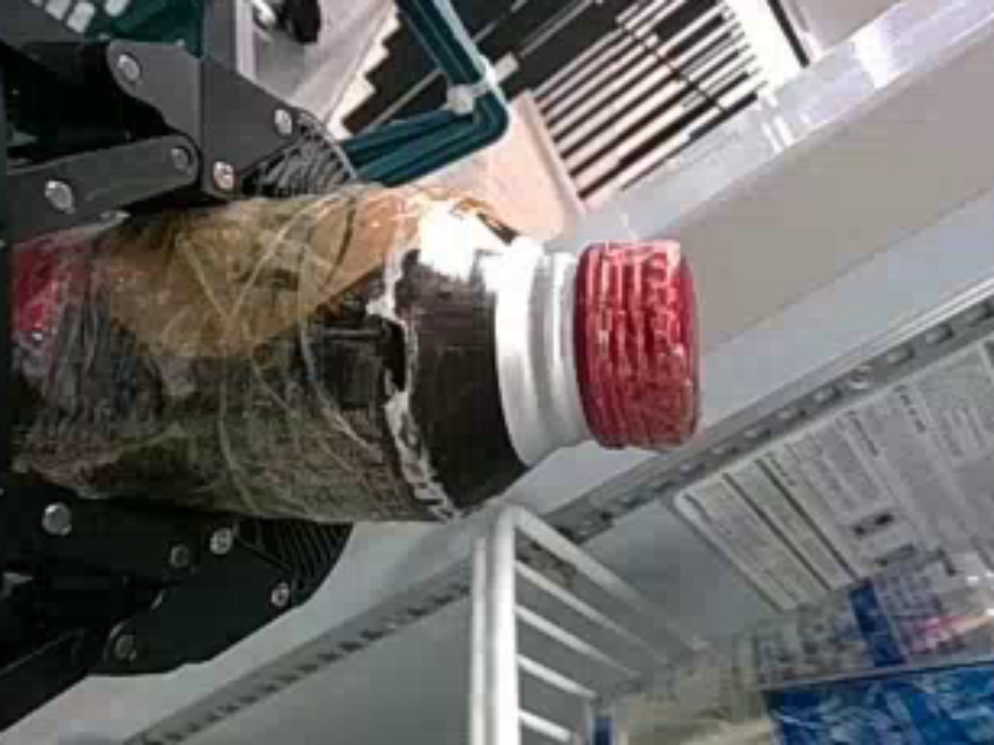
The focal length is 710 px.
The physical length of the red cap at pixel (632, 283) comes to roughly 3.5 centimetres.
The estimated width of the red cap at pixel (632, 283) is 2.0 centimetres.
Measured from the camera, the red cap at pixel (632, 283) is 11.9 centimetres away.
